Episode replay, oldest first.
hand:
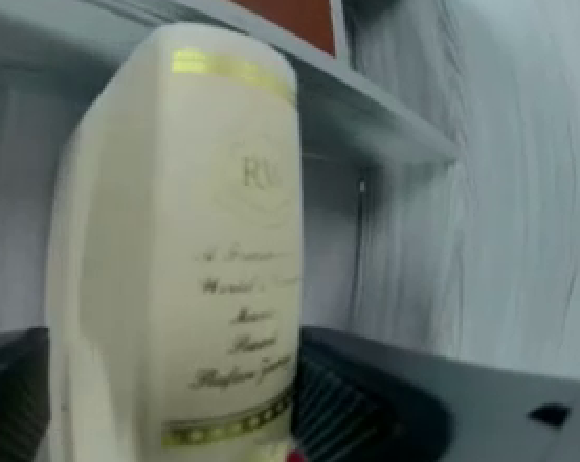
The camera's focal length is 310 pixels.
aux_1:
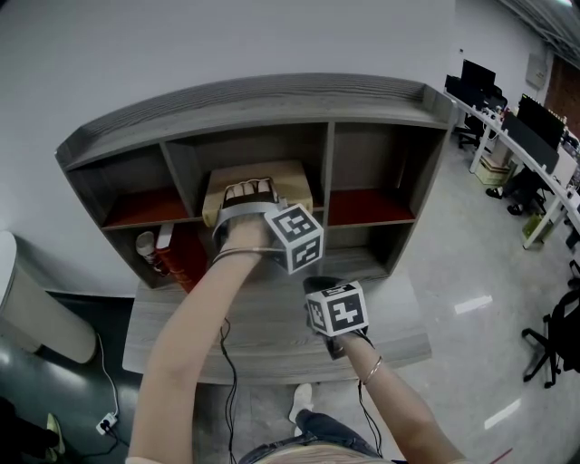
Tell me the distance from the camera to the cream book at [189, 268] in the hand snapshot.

approx. 2.3 inches

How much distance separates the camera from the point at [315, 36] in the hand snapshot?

approx. 6.6 inches

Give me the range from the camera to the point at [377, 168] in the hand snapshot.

approx. 17.6 inches

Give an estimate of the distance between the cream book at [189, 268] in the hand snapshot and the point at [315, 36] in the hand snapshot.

approx. 6.6 inches

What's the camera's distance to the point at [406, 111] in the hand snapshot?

approx. 9.4 inches

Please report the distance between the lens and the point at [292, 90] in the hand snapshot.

approx. 3.1 inches

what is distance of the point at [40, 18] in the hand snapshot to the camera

approx. 3.0 inches

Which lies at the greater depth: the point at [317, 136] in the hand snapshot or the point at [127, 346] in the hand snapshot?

the point at [317, 136] in the hand snapshot

